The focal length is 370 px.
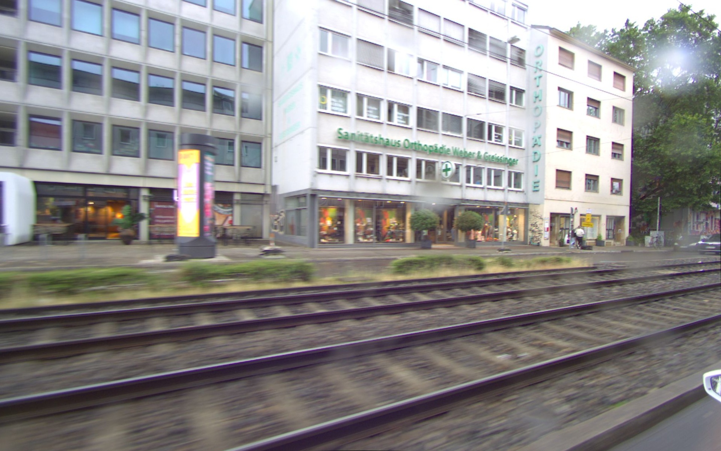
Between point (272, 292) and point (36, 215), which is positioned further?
point (36, 215)

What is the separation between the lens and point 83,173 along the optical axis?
70.2 ft

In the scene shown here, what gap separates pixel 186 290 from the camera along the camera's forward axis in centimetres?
727

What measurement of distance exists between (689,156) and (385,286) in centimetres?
4143

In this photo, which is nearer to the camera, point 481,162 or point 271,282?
point 271,282

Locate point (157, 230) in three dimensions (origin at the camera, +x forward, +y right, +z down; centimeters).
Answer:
(2211, -1233, 13)

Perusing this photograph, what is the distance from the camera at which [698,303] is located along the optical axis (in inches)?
308

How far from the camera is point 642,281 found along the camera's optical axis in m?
10.6

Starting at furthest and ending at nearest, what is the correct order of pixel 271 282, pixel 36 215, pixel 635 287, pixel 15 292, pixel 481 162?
pixel 481 162
pixel 36 215
pixel 635 287
pixel 271 282
pixel 15 292

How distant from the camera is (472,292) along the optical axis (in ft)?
28.3

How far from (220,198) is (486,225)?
20182 mm

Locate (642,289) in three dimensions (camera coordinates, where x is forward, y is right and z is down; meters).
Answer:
(9.26, 6.98, 1.46)

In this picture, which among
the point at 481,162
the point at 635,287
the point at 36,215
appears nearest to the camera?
the point at 635,287

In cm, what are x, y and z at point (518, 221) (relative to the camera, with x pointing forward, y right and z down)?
(3089, 1297, -56)

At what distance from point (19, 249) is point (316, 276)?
14586 mm

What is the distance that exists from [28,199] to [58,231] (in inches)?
127

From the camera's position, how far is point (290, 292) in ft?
25.9

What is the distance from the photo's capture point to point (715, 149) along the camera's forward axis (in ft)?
106

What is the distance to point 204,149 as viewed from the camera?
14.6 metres

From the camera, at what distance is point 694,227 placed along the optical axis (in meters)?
46.2

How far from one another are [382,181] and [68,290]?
18413 millimetres

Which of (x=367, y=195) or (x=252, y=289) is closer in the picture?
(x=252, y=289)

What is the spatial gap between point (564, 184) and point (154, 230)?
31557mm
